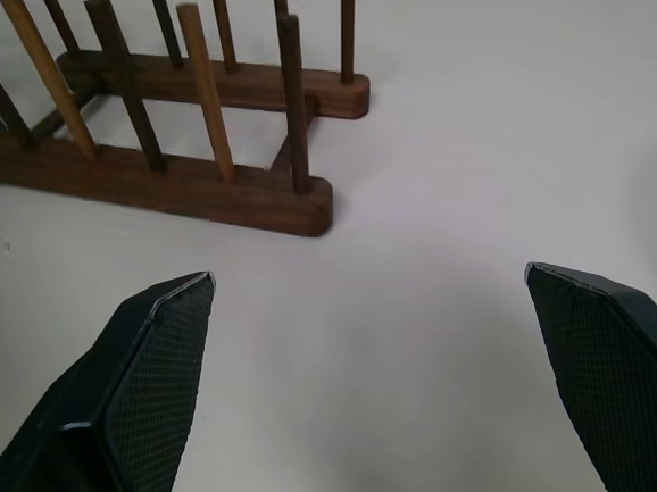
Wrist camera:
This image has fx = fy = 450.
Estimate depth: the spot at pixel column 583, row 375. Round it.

~3 in.

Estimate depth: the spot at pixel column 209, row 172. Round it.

~9 in.

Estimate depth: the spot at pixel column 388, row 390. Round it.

~7 in.

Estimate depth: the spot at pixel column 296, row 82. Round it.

~7 in.

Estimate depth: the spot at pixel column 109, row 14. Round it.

~7 in.

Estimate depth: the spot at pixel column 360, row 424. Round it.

~6 in.

